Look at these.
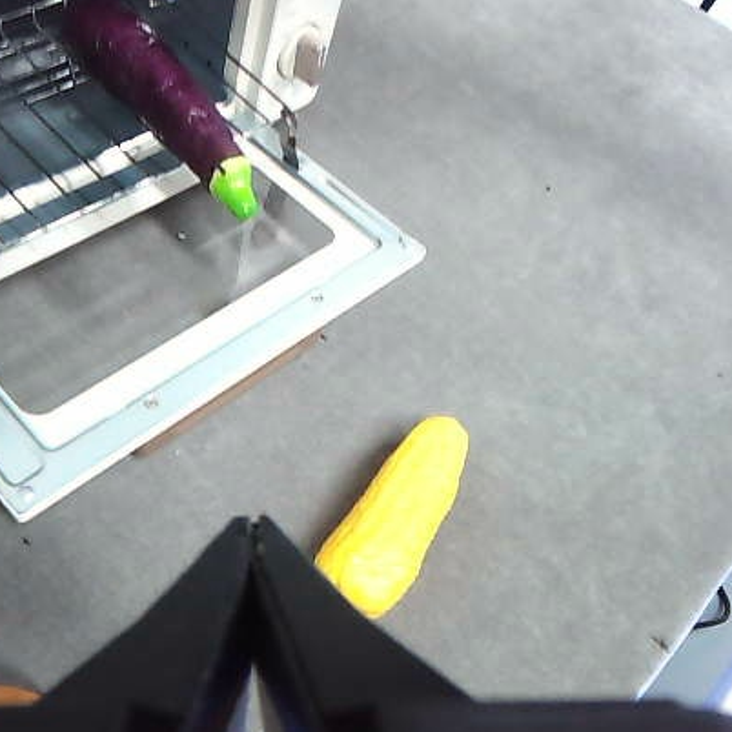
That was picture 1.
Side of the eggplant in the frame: left.
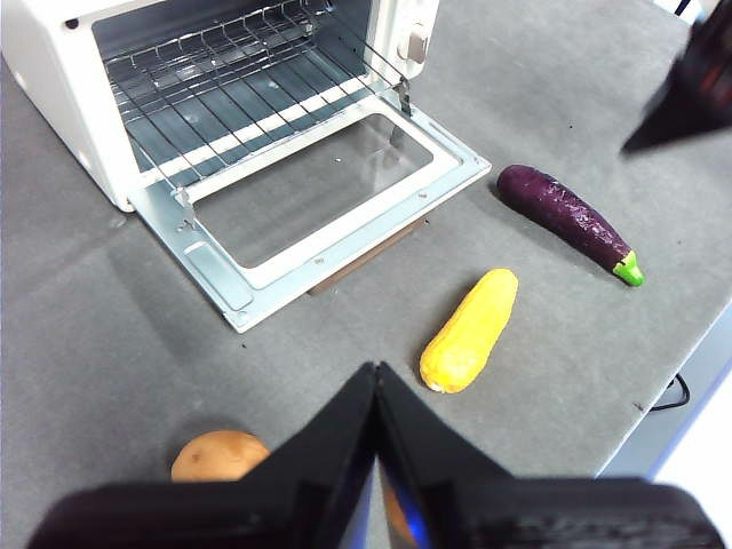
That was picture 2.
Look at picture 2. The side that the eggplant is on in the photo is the right.
